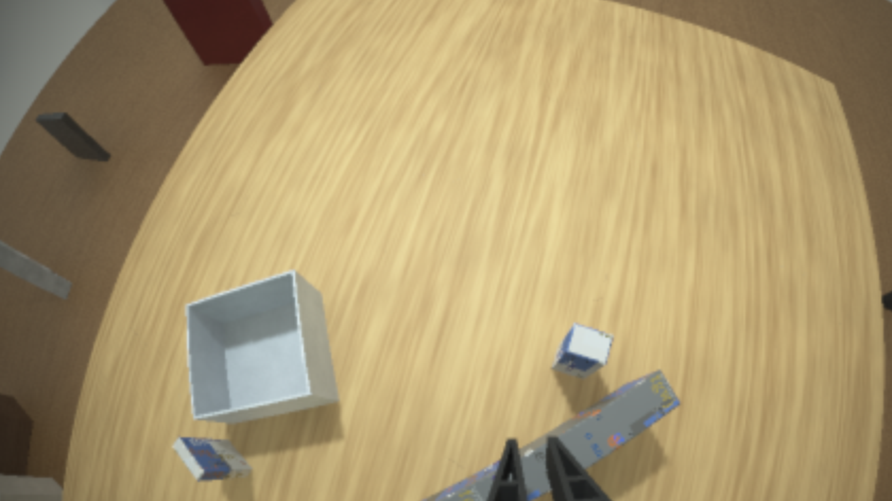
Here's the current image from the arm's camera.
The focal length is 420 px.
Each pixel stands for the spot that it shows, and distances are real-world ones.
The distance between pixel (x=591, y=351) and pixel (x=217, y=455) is 21.2 cm.
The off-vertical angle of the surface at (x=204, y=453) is 1 deg.
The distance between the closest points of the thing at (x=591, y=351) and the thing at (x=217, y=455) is 19.2 cm.
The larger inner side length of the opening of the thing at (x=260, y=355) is 7.5 cm.
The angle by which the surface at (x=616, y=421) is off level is 0 deg.
